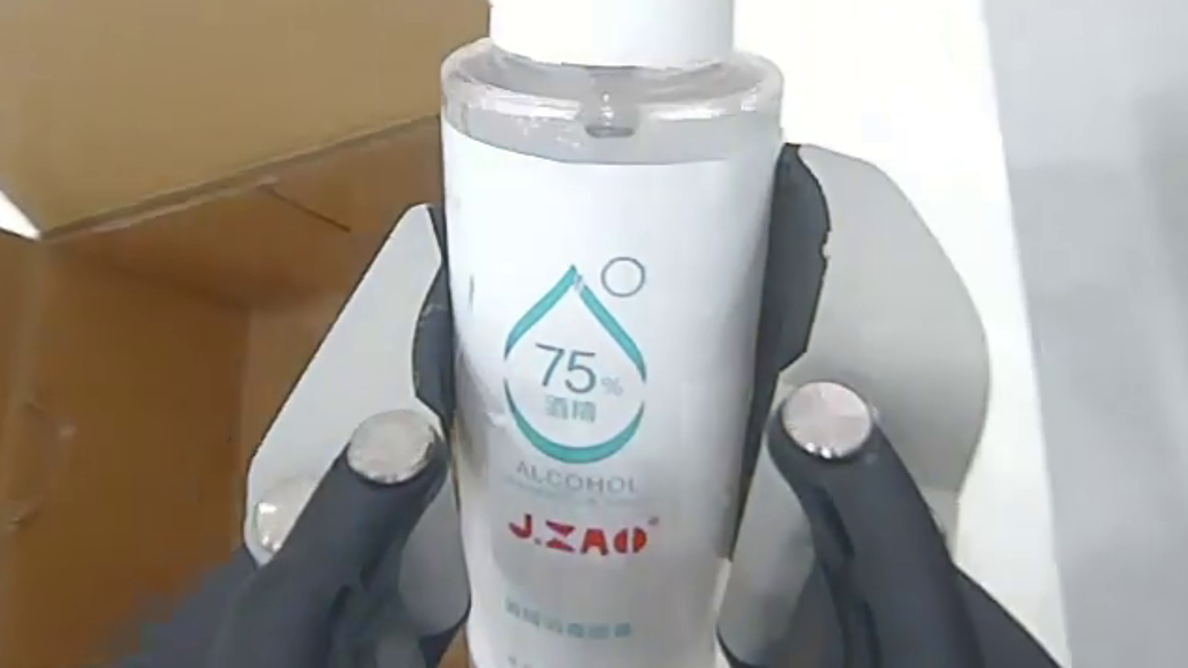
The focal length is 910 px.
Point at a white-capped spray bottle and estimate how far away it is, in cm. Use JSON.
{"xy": [614, 141], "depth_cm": 9.5}
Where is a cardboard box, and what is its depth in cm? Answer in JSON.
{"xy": [4, 438], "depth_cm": 43.2}
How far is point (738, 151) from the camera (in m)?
0.100
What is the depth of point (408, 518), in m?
0.083
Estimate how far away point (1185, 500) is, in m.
0.853
